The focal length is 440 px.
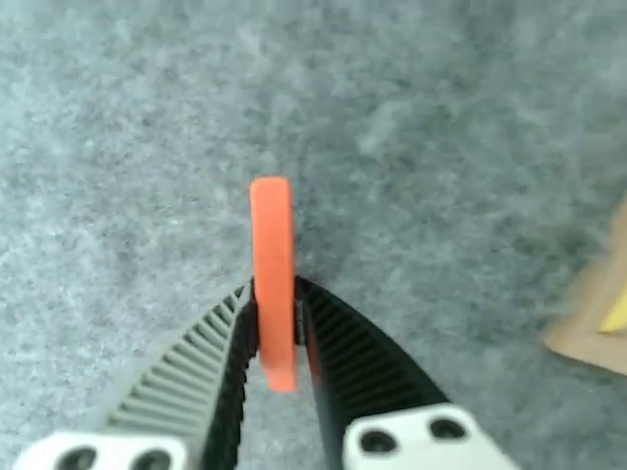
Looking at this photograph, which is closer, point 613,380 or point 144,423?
point 144,423

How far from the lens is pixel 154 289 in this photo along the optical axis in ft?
0.461

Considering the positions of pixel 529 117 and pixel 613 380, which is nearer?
pixel 529 117

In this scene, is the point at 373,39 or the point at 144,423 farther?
the point at 373,39

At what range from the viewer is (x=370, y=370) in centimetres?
9.2

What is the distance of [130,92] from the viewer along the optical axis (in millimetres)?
121

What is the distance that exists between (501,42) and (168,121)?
0.093 metres

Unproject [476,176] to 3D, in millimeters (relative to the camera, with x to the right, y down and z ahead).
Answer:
(49, -18, 130)

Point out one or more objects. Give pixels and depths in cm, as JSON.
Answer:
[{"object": "tray", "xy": [593, 328], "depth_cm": 13.9}]

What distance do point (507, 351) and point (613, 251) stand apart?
46mm

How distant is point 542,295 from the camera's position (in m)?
0.144

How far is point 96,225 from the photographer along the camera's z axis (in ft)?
0.438

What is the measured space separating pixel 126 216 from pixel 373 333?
8.1 centimetres

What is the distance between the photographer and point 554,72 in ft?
0.397

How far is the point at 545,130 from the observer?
126mm

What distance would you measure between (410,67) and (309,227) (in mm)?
53

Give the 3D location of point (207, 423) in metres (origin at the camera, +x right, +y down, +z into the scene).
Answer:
(-0.018, 0.033, 0.078)

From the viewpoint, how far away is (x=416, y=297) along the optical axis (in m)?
0.143
